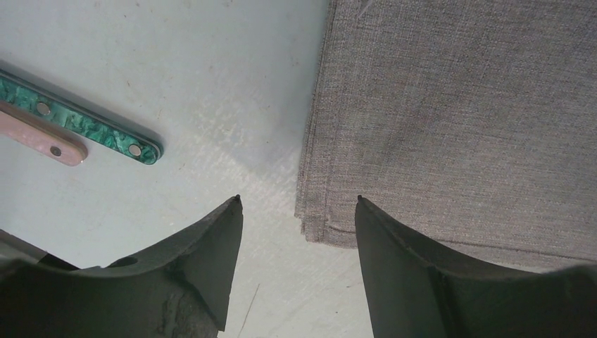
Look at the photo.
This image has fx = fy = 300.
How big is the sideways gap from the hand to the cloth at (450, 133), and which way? Right: 76 mm.
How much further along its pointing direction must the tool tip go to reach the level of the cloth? 28 mm.
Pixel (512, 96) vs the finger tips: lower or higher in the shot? Higher.
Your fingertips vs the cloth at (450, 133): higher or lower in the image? Lower.
